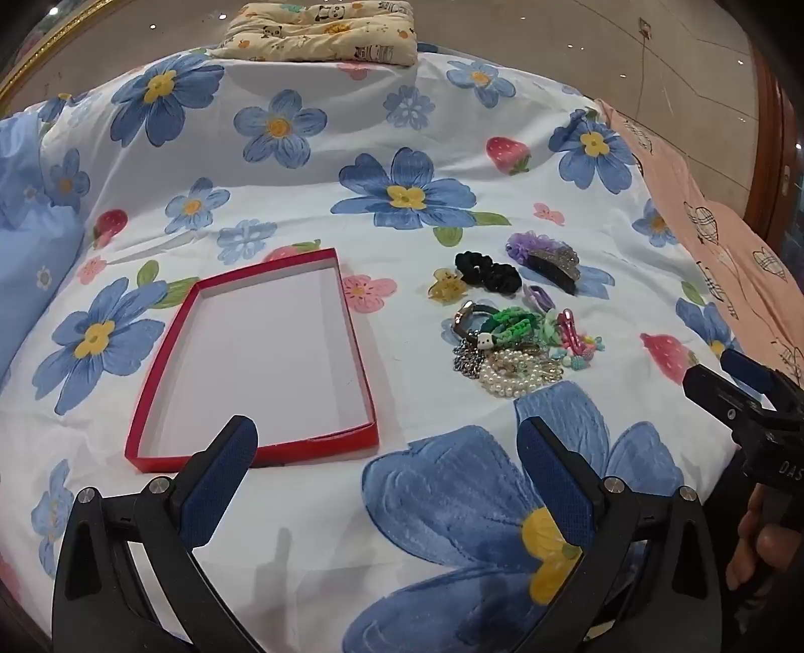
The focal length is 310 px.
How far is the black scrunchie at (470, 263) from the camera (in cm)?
39.0
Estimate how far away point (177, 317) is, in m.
0.32
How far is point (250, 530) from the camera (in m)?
0.14
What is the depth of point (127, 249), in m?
0.45
